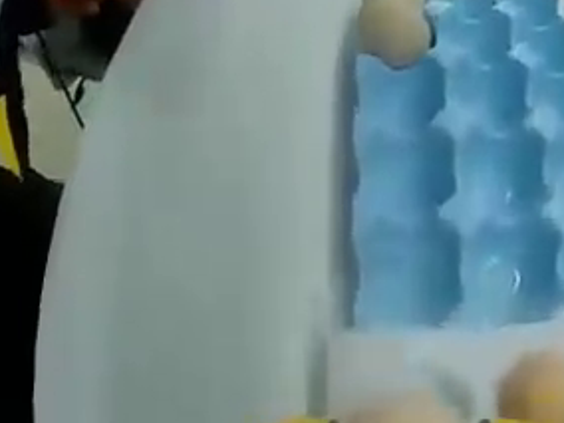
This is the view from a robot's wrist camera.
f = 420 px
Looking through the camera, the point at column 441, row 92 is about 20.4 centimeters away.
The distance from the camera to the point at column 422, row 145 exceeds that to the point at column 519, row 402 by 6.9 centimeters.
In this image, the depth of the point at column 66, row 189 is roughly 29.4 centimeters.
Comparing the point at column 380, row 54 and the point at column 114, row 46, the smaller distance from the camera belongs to the point at column 380, row 54.
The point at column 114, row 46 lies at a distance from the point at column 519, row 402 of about 88.7 centimeters.
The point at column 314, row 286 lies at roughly 21.2 centimeters from the camera.
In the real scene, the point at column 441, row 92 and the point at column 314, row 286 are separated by 12.3 centimeters, point to point.
